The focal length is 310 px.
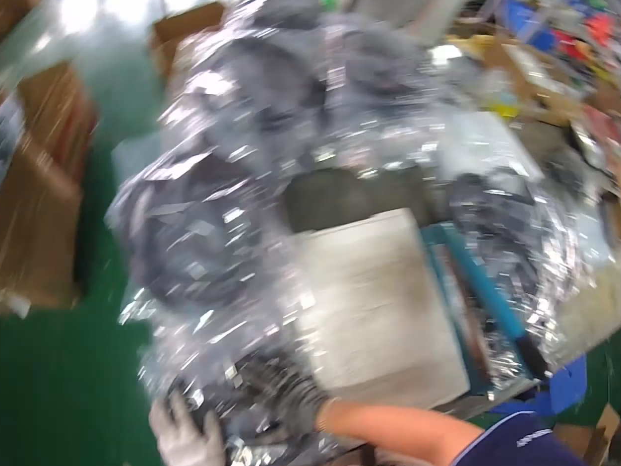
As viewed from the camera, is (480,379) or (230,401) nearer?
(230,401)

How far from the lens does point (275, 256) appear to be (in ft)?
1.373

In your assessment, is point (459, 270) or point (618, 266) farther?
point (618, 266)

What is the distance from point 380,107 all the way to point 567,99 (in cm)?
94.8

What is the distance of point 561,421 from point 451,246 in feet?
6.639

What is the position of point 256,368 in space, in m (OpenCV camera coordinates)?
(-0.095, 0.224, 0.471)

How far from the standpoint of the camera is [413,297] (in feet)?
1.800

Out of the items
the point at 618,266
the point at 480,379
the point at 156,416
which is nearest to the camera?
the point at 156,416

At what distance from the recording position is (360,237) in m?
0.574

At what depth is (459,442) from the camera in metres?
0.254

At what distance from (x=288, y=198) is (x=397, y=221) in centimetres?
24.5

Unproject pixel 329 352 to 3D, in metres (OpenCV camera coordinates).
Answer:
(0.030, 0.207, 0.502)

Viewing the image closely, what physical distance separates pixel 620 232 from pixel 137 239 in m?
1.714

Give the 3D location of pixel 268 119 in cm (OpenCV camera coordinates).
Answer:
(-7.4, -18.9, 48.0)

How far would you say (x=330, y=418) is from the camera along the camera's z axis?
1.284 ft

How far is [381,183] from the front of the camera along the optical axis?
68.9 centimetres

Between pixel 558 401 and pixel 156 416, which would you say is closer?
pixel 156 416

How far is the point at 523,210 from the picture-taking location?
2.220ft

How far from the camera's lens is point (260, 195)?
449mm

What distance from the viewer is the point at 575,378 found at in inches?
31.98

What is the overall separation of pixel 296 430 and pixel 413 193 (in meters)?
0.565

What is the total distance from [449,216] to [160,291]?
600mm

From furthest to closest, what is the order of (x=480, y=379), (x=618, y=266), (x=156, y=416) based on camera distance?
1. (x=618, y=266)
2. (x=480, y=379)
3. (x=156, y=416)
